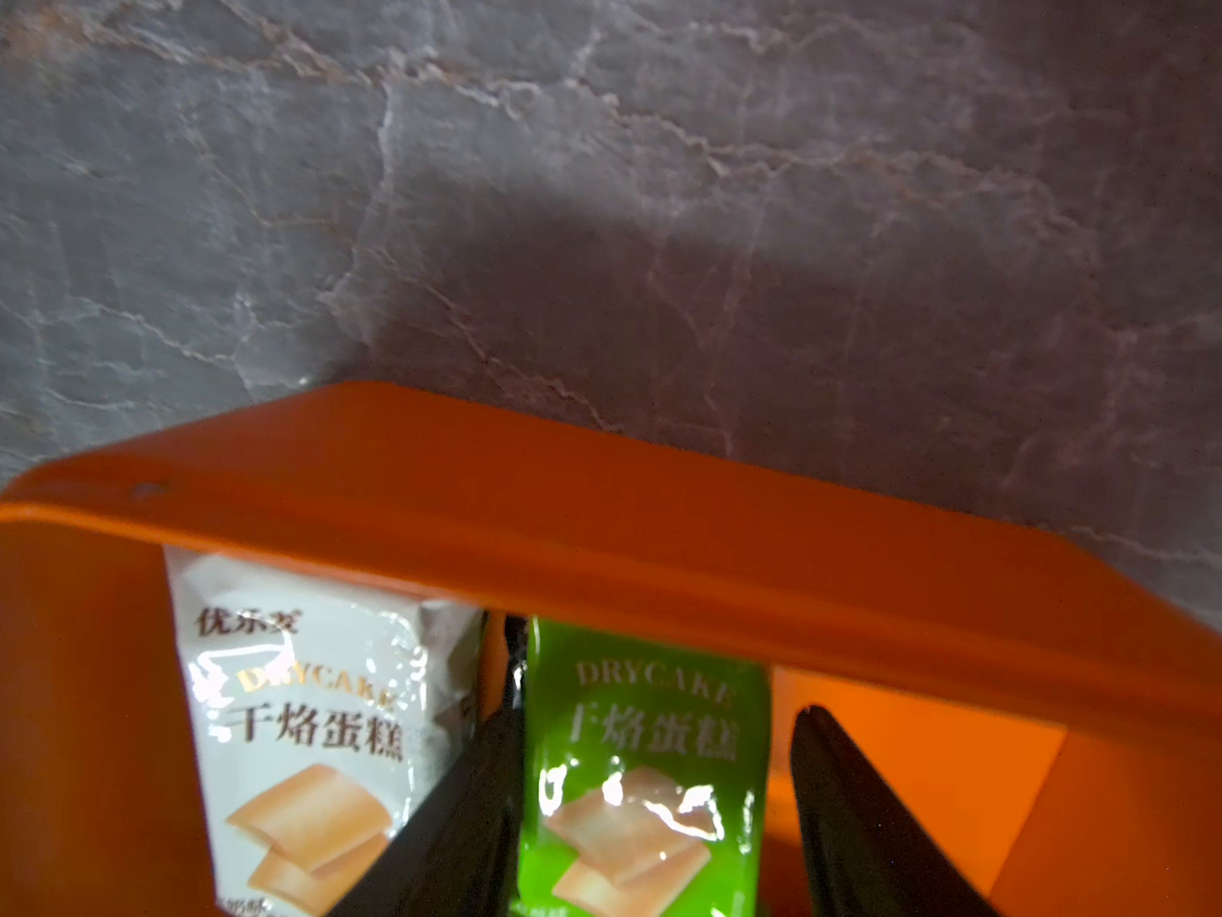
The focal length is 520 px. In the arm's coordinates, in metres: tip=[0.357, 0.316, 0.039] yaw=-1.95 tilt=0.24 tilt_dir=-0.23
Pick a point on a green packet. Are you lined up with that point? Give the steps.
Green packet: at (643, 717)
Going straight down, the gripper lands at: (655, 744)
Gap right in the picture ≈ -0.001 m
Gap up in the picture ≈ 0.010 m
Picture right, in the arm's axes = (cos(yaw), sin(yaw)) = (cos(-1.95), sin(-1.95)) = (-0.370, -0.929)
Picture up, in the arm's axes = (-sin(yaw), cos(yaw)) = (0.929, -0.370)
Move = gap right * picture right + gap up * picture up = -0.001 * (-0.370, -0.929) + 0.010 * (0.929, -0.370) = (0.010, -0.003) m
Target = tip + move = (0.357, 0.316) + (0.010, -0.003) = (0.367, 0.313) m
Length of the move = sqrt(0.010^2 + (-0.003)^2) = 0.010 m
Lined up (within 0.02 m)? 0.010 < 0.02, so yes
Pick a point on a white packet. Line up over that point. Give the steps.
White packet: at (328, 673)
Going straight down, the gripper lands at: (655, 744)
Gap right in the picture ≈ -0.055 m
Gap up in the picture ≈ 0.016 m
Picture right, in the arm's axes = (cos(yaw), sin(yaw)) = (cos(-1.95), sin(-1.95)) = (-0.370, -0.929)
Picture up, in the arm's axes = (-sin(yaw), cos(yaw)) = (0.929, -0.370)
Move = gap right * picture right + gap up * picture up = -0.055 * (-0.370, -0.929) + 0.016 * (0.929, -0.370) = (0.035, 0.045) m
Target = tip + move = (0.357, 0.316) + (0.035, 0.045) = (0.392, 0.361) m
Length of the move = sqrt(0.035^2 + 0.045^2) = 0.057 m
Lined up already (within 0.02 m)? 0.057 >= 0.02, so no
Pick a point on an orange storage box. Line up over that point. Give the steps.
Orange storage box: at (1122, 772)
Going straight down, the gripper lands at: (655, 744)
Gap right in the picture ≈ 0.096 m
Gap up in the picture ≈ -0.011 m
Picture right, in the arm's axes = (cos(yaw), sin(yaw)) = (cos(-1.95), sin(-1.95)) = (-0.370, -0.929)
Picture up, in the arm's axes = (-sin(yaw), cos(yaw)) = (0.929, -0.370)
Move = gap right * picture right + gap up * picture up = 0.096 * (-0.370, -0.929) + (-0.011) * (0.929, -0.370) = (-0.046, -0.085) m
Target = tip + move = (0.357, 0.316) + (-0.046, -0.085) = (0.311, 0.231) m
Length of the move = sqrt((-0.046)^2 + (-0.085)^2) = 0.097 m
Lined up already (within 0.02 m)? 0.097 >= 0.02, so no
